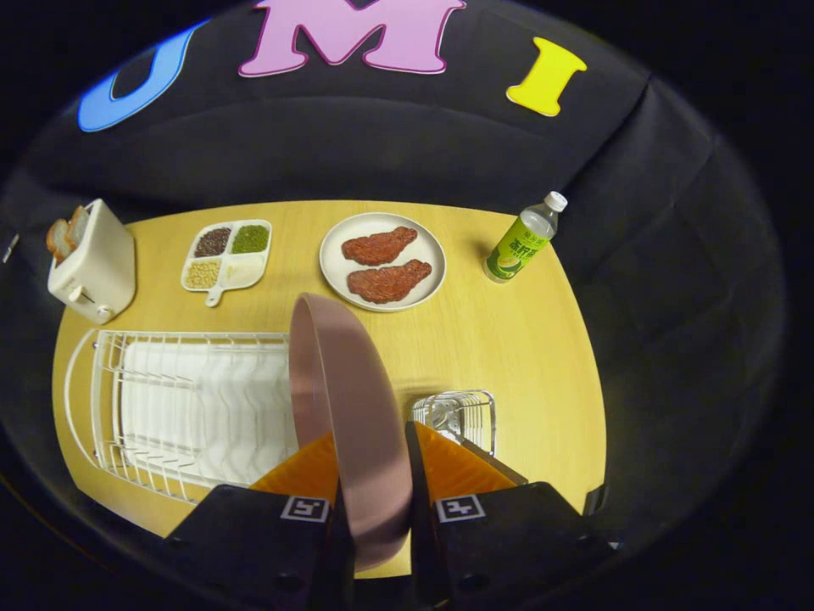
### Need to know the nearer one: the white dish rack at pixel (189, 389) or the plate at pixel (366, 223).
the white dish rack

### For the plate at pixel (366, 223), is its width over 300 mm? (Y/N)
N

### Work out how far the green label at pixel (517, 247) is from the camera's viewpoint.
approximately 0.379 m

